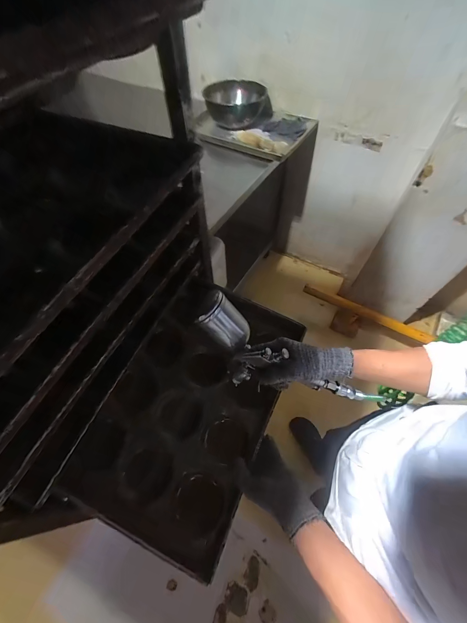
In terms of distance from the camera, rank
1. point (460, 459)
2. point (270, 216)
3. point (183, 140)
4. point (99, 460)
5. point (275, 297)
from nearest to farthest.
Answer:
point (460, 459), point (183, 140), point (99, 460), point (275, 297), point (270, 216)

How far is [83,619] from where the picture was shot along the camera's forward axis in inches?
40.54

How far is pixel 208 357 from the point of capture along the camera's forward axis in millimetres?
607

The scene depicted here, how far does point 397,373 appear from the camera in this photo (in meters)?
0.396

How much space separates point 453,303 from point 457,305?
27mm

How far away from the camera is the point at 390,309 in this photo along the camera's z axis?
1.405 metres

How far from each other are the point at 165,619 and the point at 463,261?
1938mm

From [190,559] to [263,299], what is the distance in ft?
5.077

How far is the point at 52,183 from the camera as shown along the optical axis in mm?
415

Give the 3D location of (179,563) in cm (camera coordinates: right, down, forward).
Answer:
(-9.1, 42.7, 43.8)

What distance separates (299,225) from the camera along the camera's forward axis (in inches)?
71.91

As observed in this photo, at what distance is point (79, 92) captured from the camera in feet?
2.809

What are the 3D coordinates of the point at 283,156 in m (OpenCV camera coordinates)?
(0.212, -0.650, 1.084)

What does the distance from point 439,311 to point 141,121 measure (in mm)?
1837

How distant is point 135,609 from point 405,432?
1397 millimetres

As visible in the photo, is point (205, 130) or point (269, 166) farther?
point (205, 130)

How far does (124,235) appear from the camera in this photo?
31.6cm

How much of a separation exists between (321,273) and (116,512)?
177.5 cm

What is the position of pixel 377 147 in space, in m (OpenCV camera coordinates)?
(0.671, -0.762, 1.201)

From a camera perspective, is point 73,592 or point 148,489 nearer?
point 148,489

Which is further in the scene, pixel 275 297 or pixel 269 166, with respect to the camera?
pixel 275 297

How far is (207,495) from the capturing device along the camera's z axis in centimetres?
50.4

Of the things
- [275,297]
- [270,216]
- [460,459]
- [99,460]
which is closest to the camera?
[460,459]
